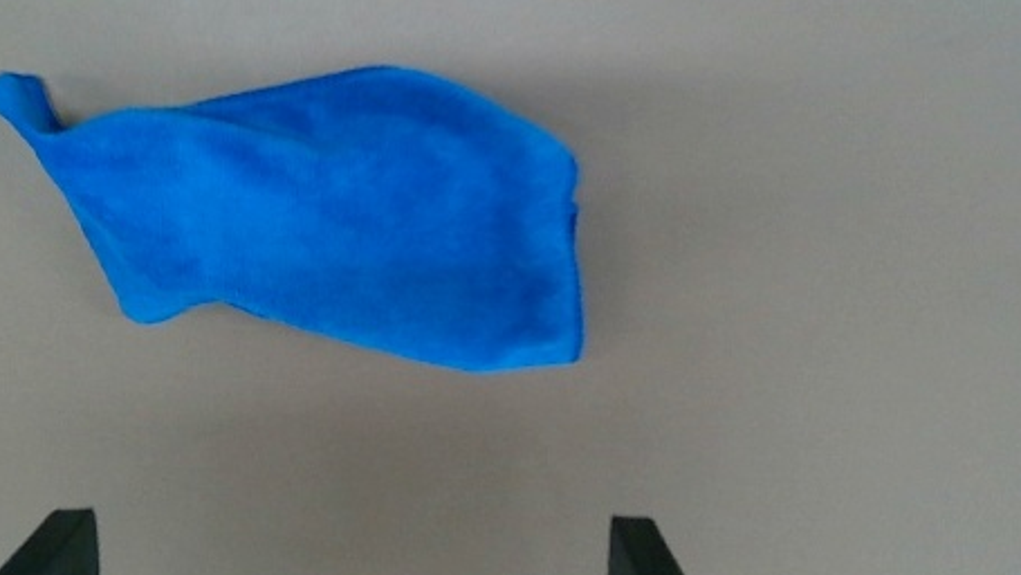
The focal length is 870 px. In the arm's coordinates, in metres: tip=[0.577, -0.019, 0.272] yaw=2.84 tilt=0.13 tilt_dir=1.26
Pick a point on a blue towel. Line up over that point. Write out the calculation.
Blue towel: pixel (375, 207)
Spot straight below the gripper: (391, 203)
Error right in the picture: about -0.007 m
Error up in the picture: about -0.001 m
Picture right, in the arm's axes = (cos(yaw), sin(yaw)) = (cos(2.84), sin(2.84)) = (-0.955, 0.297)
Picture up, in the arm's axes = (-sin(yaw), cos(yaw)) = (-0.297, -0.955)
Move = error right * picture right + error up * picture up = -0.007 * (-0.955, 0.297) + (-0.001) * (-0.297, -0.955) = (0.007, -0.001) m
New position = tip + move = (0.577, -0.019) + (0.007, -0.001) = (0.584, -0.020) m
Distance to move = sqrt(0.007^2 + (-0.001)^2) = 0.007 m
Already lined up (within 0.02 m)? 0.007 < 0.02, so yes
